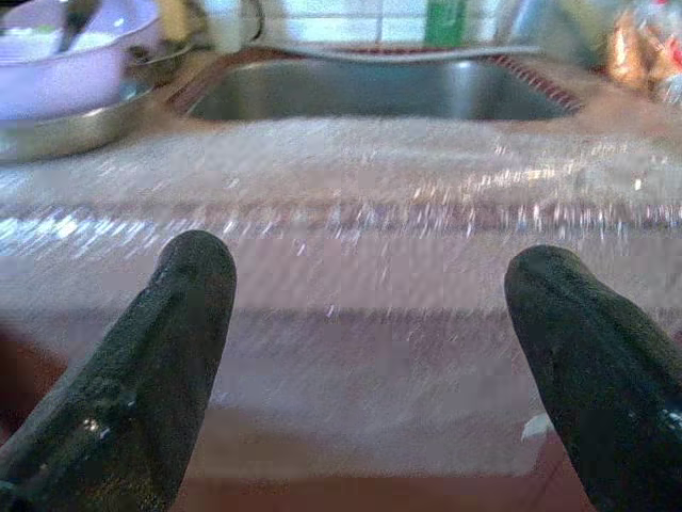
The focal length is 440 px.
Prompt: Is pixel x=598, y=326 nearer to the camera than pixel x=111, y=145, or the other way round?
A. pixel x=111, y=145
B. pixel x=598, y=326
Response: B.

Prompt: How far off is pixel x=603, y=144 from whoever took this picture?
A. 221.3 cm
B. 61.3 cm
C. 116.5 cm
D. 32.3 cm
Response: D.

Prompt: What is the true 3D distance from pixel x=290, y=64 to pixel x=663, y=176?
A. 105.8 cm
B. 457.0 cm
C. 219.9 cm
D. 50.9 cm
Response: D.

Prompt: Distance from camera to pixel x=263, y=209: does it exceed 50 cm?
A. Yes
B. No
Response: B.

